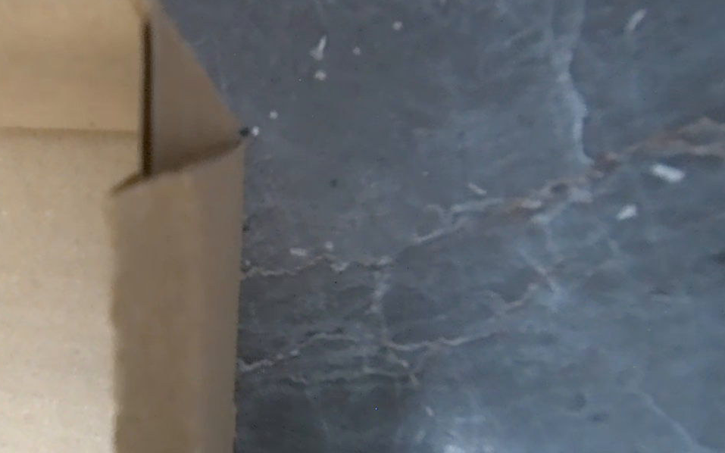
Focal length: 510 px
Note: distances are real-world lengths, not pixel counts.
The Euclidean distance from the spot at 717,167 to the spot at 62,344 measures 111 mm.
From the viewpoint of this photo, the spot at 62,344 is 85 mm away.
The z-distance from the camera to the spot at 511,142 is 94 mm.
The range from the camera to the spot at 16,451 is 87 mm.
